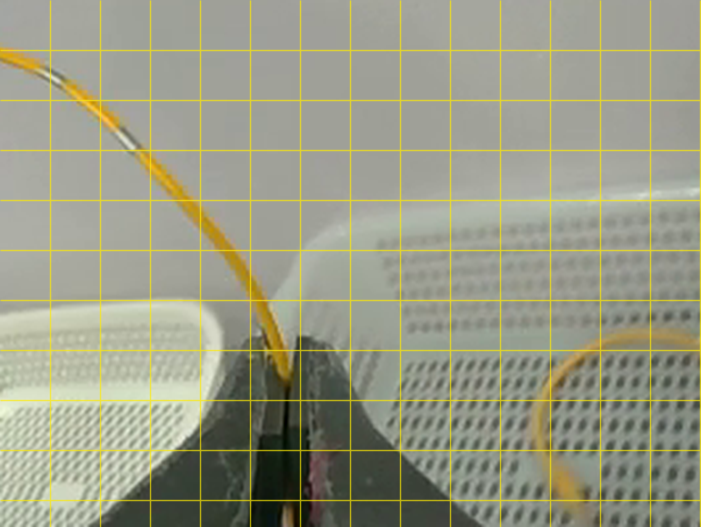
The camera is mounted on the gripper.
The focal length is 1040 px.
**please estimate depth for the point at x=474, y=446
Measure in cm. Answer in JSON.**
{"value_cm": 66.5}

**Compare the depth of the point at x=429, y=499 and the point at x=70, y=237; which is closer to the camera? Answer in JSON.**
{"value": "point at x=429, y=499"}

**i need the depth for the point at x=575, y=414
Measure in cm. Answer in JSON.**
{"value_cm": 64.8}

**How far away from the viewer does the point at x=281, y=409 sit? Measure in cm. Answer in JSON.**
{"value_cm": 11.3}

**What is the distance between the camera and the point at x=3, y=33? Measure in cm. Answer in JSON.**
{"value_cm": 66.9}

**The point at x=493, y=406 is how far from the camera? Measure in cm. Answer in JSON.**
{"value_cm": 68.1}

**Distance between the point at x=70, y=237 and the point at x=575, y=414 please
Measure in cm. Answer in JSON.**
{"value_cm": 41.0}

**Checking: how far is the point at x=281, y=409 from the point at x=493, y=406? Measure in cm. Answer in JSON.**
{"value_cm": 58.1}

